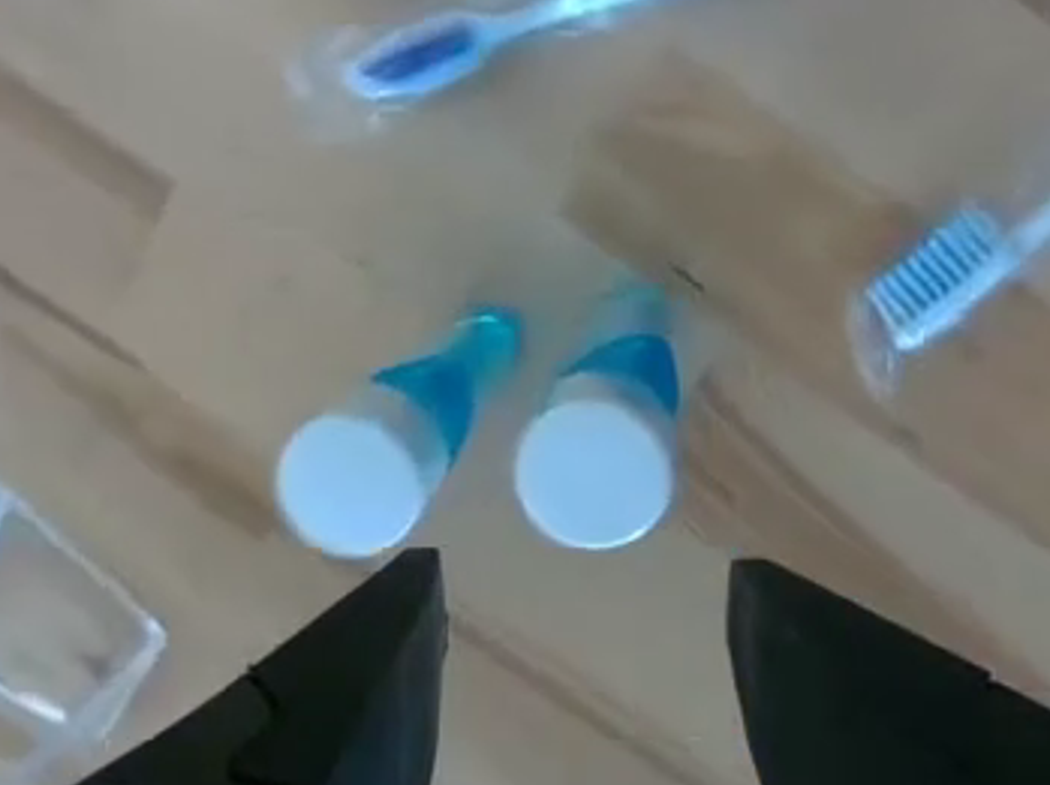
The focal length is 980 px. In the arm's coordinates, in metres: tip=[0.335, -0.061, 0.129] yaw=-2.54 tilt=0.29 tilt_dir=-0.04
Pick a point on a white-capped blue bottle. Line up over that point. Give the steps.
White-capped blue bottle: pixel (600, 434)
Spot straight below the gripper: (625, 514)
Error right in the picture ~ -0.004 m
Error up in the picture ~ 0.012 m
Picture right, in the arm's axes = (cos(yaw), sin(yaw)) = (cos(-2.54), sin(-2.54)) = (-0.824, -0.566)
Picture up, in the arm's axes = (-sin(yaw), cos(yaw)) = (0.566, -0.824)
Move = error right * picture right + error up * picture up = -0.004 * (-0.824, -0.566) + 0.012 * (0.566, -0.824) = (0.010, -0.008) m
New position = tip + move = (0.335, -0.061) + (0.010, -0.008) = (0.345, -0.069) m
Distance to move = sqrt(0.010**2 + (-0.008)**2) = 0.013 m
Lined up before the move (within 0.02 m)? 0.013 < 0.02, so yes
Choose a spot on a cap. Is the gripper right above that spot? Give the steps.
Cap: pixel (365, 458)
Spot straight below the gripper: (625, 514)
Error right in the picture ~ -0.039 m
Error up in the picture ~ 0.007 m
Picture right, in the arm's axes = (cos(yaw), sin(yaw)) = (cos(-2.54), sin(-2.54)) = (-0.824, -0.566)
Picture up, in the arm's axes = (-sin(yaw), cos(yaw)) = (0.566, -0.824)
Move = error right * picture right + error up * picture up = -0.039 * (-0.824, -0.566) + 0.007 * (0.566, -0.824) = (0.036, 0.016) m
New position = tip + move = (0.335, -0.061) + (0.036, 0.016) = (0.371, -0.045) m
Distance to move = sqrt(0.036**2 + 0.016**2) = 0.039 m
Lined up (within 0.02 m)? 0.039 >= 0.02, so no
